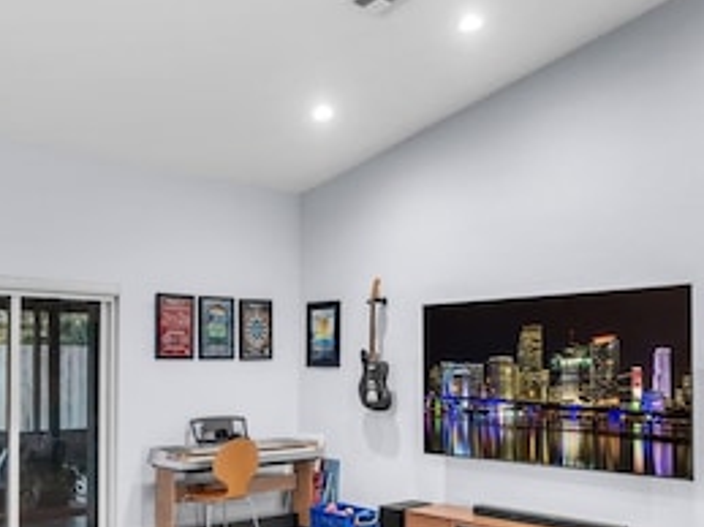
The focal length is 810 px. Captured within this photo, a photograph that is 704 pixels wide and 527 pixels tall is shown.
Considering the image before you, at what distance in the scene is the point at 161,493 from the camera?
569 cm

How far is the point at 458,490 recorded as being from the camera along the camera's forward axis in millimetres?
5746

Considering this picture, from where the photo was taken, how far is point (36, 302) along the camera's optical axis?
5495mm

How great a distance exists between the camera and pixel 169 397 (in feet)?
19.9

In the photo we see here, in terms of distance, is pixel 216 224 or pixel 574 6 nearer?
pixel 574 6

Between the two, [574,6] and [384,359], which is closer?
[574,6]

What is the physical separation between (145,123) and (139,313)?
4.60 feet

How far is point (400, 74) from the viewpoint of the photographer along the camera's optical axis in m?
5.39

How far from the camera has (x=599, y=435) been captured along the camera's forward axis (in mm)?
5008

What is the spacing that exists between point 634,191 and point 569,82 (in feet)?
2.85

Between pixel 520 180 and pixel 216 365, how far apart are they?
2.68 meters

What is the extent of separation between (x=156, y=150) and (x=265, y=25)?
5.45ft

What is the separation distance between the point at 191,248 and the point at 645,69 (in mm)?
3330

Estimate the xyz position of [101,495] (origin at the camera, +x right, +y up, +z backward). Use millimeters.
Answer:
(-1848, -1714, -5697)

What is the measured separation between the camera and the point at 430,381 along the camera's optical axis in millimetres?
5959

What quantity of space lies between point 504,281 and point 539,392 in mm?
823

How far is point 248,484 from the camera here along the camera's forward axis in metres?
5.62

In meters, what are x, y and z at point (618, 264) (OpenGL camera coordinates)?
(1.59, -0.04, -5.18)

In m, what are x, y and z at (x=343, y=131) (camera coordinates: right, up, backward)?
(-0.08, 0.92, -6.10)

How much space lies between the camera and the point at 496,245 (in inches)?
228

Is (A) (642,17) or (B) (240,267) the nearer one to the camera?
(A) (642,17)
